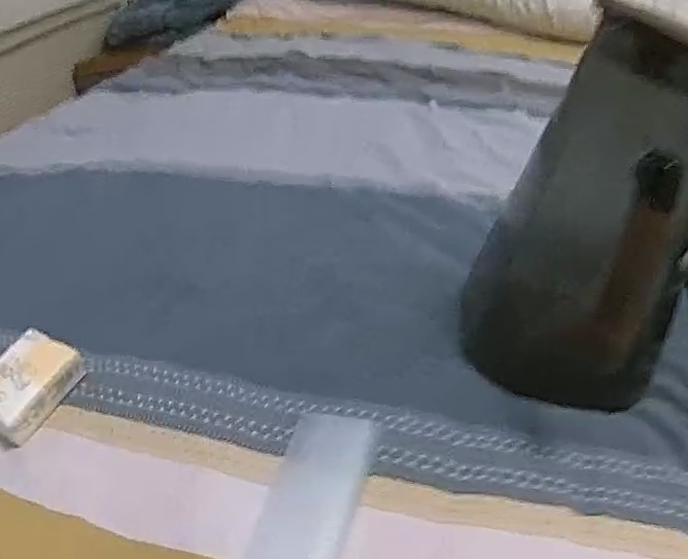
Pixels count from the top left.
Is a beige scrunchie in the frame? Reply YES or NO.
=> NO
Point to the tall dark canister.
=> <596, 214>
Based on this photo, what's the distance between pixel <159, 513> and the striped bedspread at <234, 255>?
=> 0.283 m
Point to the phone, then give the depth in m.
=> phone not visible
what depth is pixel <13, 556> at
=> 0.336 m
